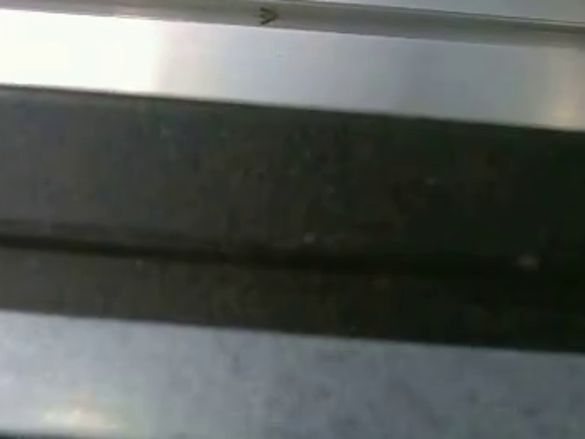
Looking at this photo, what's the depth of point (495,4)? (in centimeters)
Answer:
21.6 centimeters
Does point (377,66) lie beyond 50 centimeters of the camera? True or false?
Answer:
false
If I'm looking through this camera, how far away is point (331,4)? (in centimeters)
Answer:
21.7 centimeters
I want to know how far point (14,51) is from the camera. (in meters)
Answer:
0.215 meters
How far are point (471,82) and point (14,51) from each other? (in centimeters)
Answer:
14.9 centimeters
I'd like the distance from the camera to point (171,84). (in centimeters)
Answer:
21.6 centimeters
